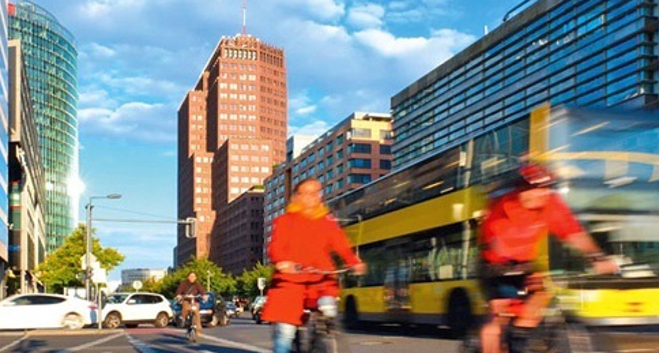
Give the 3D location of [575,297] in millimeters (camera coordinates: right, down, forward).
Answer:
(4339, 2145, 15715)

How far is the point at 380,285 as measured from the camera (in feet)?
76.5

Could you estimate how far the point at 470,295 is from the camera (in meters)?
18.1

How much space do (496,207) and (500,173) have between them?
11.3 metres

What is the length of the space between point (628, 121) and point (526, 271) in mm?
10556

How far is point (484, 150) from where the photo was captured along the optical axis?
1854cm

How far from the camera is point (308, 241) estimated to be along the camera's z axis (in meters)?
7.00

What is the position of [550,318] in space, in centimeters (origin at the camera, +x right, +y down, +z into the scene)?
(154, 99, 619)

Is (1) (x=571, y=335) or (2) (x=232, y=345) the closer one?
(1) (x=571, y=335)

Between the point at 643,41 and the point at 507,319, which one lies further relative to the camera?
the point at 643,41

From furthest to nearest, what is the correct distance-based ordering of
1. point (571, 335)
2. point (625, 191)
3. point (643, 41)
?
point (643, 41) → point (625, 191) → point (571, 335)

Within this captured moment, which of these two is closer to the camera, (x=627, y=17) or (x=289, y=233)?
(x=289, y=233)

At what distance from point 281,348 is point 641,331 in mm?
16898

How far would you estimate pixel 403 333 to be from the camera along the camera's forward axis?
76.5ft

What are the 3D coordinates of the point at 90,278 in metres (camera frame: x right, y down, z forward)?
(-10.55, 4.51, 38.48)

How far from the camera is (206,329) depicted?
32.1m

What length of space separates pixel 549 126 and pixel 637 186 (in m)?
1.86

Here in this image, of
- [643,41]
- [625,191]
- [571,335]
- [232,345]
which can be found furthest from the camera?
[643,41]

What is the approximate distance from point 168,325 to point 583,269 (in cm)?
2357

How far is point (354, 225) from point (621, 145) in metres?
10.8

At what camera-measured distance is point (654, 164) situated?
1577 cm

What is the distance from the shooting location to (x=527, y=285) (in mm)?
6362

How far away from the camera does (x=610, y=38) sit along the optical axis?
74370 millimetres
